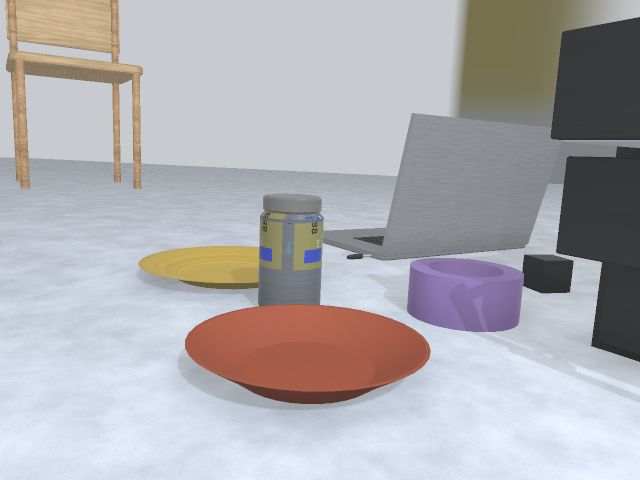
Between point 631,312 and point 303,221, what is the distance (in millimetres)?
283

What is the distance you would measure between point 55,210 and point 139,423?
1.10m

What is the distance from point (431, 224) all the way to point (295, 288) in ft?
1.28

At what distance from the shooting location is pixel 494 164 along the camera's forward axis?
0.84 m

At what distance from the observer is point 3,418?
0.30 metres

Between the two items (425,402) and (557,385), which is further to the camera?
(557,385)

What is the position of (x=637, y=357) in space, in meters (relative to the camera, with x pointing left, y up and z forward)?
(-0.259, -0.096, 0.426)

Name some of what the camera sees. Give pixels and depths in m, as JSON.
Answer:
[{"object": "jar", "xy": [290, 250], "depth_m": 0.488}, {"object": "block", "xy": [547, 273], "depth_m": 0.634}]

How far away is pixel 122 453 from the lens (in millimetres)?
267

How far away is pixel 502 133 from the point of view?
82.7 cm

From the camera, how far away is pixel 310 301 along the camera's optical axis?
1.655ft

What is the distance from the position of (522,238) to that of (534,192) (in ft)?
0.29

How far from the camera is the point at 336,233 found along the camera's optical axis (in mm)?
983

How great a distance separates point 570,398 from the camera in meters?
0.35

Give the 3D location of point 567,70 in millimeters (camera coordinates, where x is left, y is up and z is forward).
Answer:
(-165, 113, 348)

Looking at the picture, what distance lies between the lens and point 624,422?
0.32 meters

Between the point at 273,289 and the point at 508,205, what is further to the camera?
the point at 508,205

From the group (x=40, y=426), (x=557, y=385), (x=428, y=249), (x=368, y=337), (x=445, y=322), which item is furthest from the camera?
(x=428, y=249)
